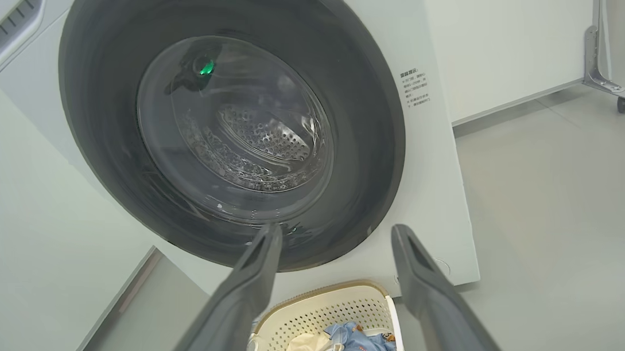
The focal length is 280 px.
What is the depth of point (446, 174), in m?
0.408
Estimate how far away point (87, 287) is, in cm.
94.7
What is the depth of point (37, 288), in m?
0.809
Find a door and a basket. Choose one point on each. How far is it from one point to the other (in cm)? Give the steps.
Door: pixel (371, 143), depth ≈ 36.4 cm
Basket: pixel (302, 320), depth ≈ 57.5 cm
Offset across the image ≈ 33.3 cm
Depth offset = 57.5 − 36.4 = 21.1 cm
Total distance = √(offset across the image² + depth offset²) = √(33.3² + 21.1²) = 39.4 cm
